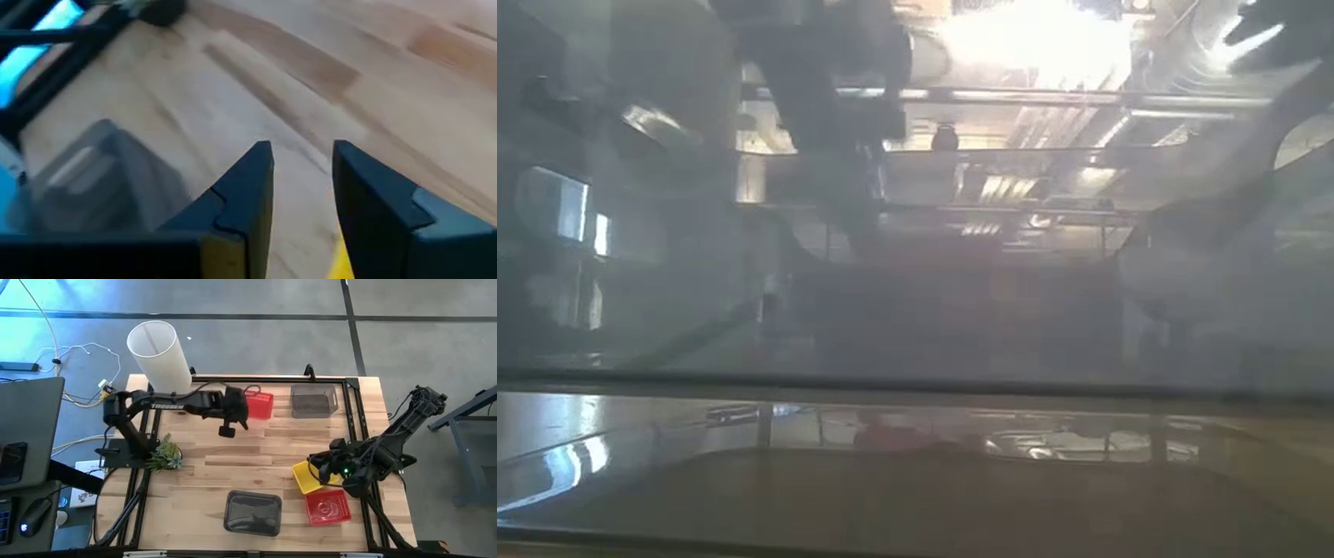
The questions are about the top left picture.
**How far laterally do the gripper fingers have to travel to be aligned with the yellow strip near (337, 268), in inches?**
My estimate is 1.1 inches right.

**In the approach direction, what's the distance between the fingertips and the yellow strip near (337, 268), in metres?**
0.069 metres or so.

